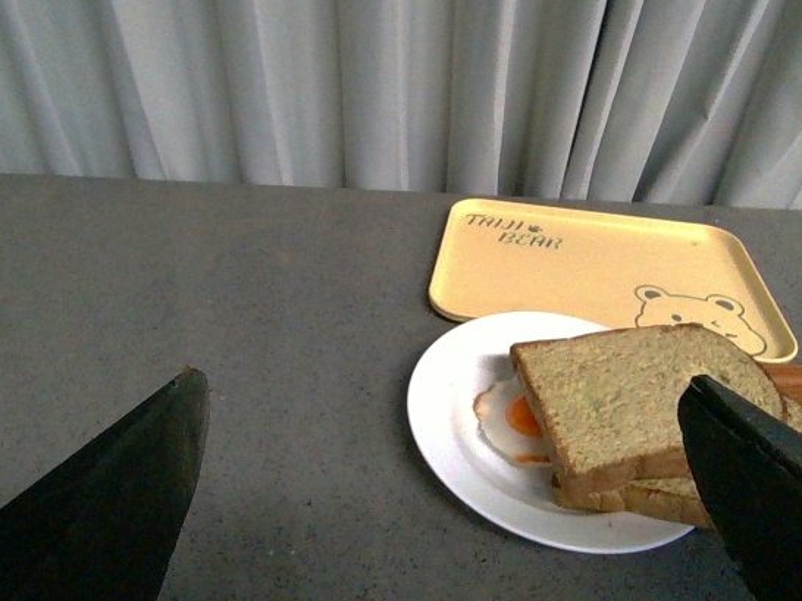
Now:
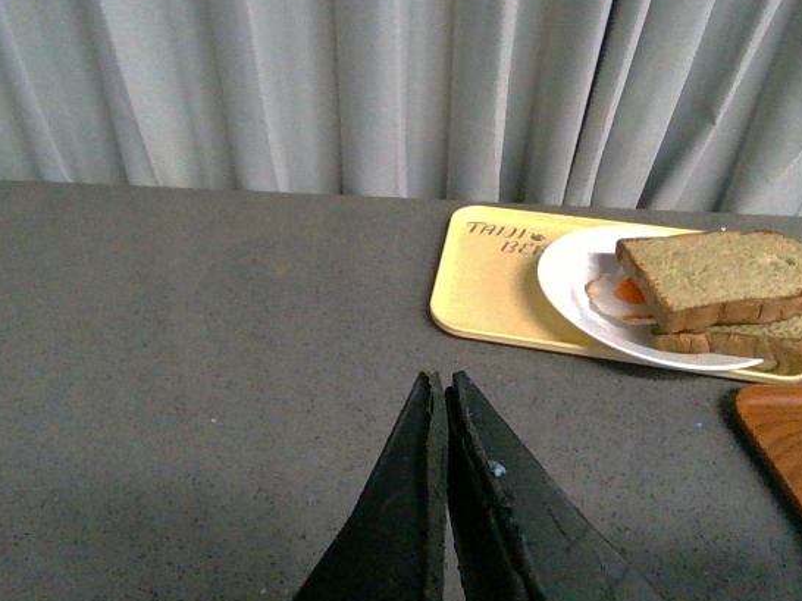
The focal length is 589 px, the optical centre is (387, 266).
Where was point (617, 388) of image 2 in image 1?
hidden
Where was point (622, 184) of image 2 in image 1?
[617, 177]
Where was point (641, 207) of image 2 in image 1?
[636, 200]
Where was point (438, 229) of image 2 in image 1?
[438, 221]
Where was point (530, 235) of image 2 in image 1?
[528, 227]
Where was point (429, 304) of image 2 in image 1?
[428, 291]
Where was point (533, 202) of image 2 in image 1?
[531, 194]
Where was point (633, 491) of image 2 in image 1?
hidden
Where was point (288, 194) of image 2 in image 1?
[293, 187]
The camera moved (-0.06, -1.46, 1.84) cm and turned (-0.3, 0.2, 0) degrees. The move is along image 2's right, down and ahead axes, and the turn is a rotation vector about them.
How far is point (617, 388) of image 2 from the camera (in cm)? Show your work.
In image 1: hidden, so can't triangulate
Depth ≈ 44.0 cm
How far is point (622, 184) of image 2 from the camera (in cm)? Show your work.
In image 1: (617, 177)
Lens distortion: small
Without the rotation = (617, 177) rotated by (0.3, -0.2, 0) degrees = (615, 174)
Disparity in y = 174 − 184 = -10 px
Pixels from centre = 174 − 266 = -92 px
Depth = (focal length × move down − pixels from centre × move ahead) / disparity = (589 × (-1.46) − (-92) × 1.84) / (-10) = (-859.94 − (-169.28)) / (-10) = -690.66 / (-10) = 69.1 cm
